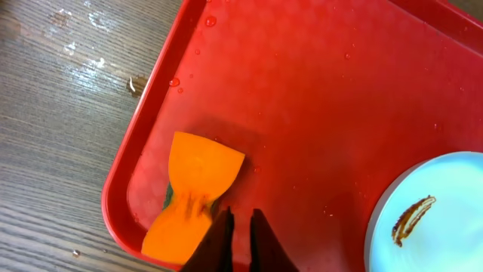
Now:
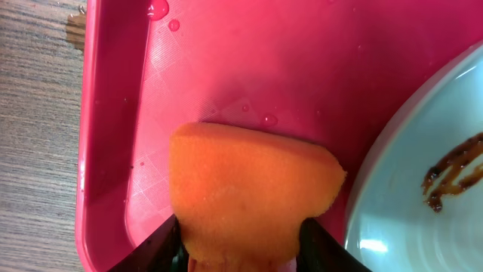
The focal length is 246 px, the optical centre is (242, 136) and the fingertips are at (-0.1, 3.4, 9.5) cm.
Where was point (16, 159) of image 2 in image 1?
[71, 142]
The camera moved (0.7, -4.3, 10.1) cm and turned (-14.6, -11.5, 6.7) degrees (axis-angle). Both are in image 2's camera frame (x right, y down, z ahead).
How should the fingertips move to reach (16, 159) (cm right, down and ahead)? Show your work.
In image 1: (71, 142)
Lens distortion: small
Without the rotation = (71, 142) rotated by (14.6, 11.5, -6.7) degrees = (132, 97)
Parallax in x = 132 - 16 = 116 px
Pixels from centre = 132 - 242 = -110 px
Depth = (focal length * move right - pixels from centre * move ahead) / parallax = (246 * 0.7 - (-110) * 10.1) / 116 = (172.2 - (-1111)) / 116 = 1283.2 / 116 = 11.1 cm
Right of the camera = (x - centre x) * depth / focal length = (16 - 242) * 11.1 / 246 = -10.2 cm
Down from the camera = (y - centre y) * depth / focal length = (159 - 136) * 11.1 / 246 = 1.0 cm
Offset = (right, down, depth) - fingertips = (-10.2, 1.0, 11.1) - (-0.1, 3.4, 9.5) = (-10.1, -2.4, 1.6) cm
If I closed now, would that point be between the fingertips? no
